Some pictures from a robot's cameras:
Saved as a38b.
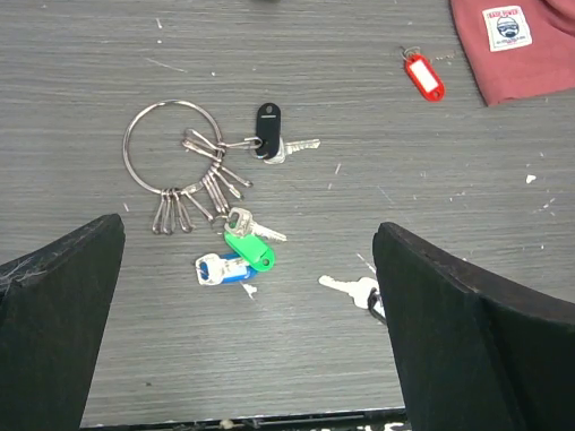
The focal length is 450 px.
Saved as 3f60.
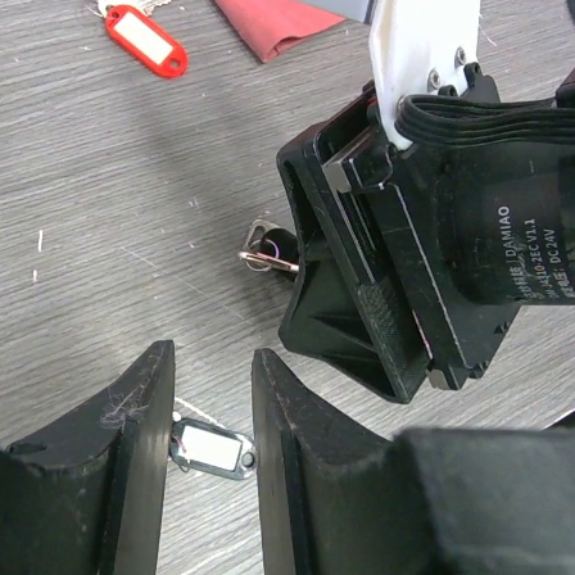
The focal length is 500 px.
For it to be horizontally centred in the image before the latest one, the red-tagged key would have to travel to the left.
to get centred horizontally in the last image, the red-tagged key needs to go right.
